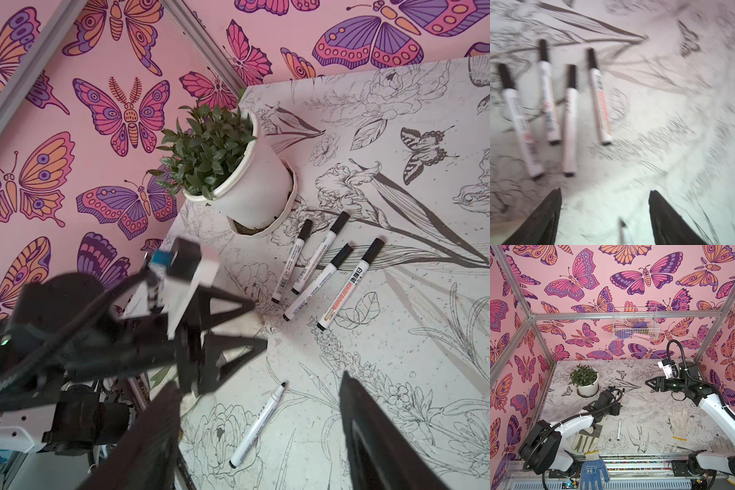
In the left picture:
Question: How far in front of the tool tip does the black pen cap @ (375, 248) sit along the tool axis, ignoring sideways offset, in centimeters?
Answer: Approximately 26.0 centimeters.

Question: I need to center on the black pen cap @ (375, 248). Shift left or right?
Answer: That's right.

